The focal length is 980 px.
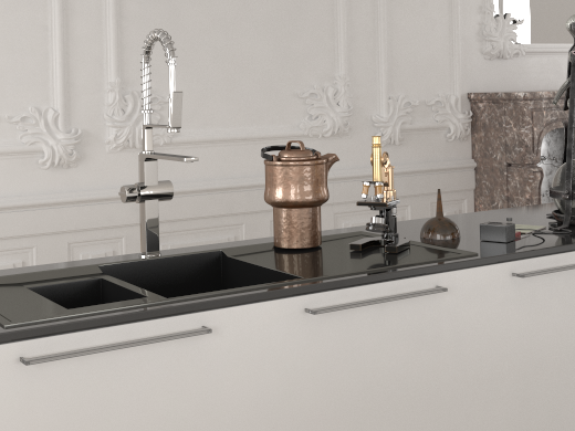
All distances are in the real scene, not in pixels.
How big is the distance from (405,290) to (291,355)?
1.07ft

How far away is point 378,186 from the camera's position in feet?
8.18

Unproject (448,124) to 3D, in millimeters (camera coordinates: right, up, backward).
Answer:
(1010, 572, -6110)

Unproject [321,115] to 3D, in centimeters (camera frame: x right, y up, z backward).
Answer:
(19, 57, -560)

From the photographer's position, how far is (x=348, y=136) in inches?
226

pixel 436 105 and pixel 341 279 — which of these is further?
pixel 436 105

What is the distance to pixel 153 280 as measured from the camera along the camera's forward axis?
249 centimetres

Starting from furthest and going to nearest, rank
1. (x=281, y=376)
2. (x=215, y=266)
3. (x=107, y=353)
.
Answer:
(x=215, y=266) > (x=281, y=376) > (x=107, y=353)

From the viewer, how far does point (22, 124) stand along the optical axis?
4.70 m

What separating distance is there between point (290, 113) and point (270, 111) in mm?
131

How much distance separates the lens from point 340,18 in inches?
221

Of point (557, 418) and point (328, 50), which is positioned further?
point (328, 50)

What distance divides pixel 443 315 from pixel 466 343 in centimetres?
10

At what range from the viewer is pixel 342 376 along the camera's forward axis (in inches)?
86.7

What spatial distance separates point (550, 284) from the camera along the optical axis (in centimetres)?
253

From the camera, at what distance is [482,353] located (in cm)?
242

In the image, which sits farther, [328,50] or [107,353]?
[328,50]

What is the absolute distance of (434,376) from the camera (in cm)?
234

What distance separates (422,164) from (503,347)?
3.65 metres

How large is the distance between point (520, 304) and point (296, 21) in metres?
3.32

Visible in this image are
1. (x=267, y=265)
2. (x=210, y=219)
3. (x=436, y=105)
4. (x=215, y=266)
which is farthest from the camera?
(x=436, y=105)

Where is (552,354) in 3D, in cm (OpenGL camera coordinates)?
(67, -35, -255)

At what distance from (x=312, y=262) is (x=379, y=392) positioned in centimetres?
36
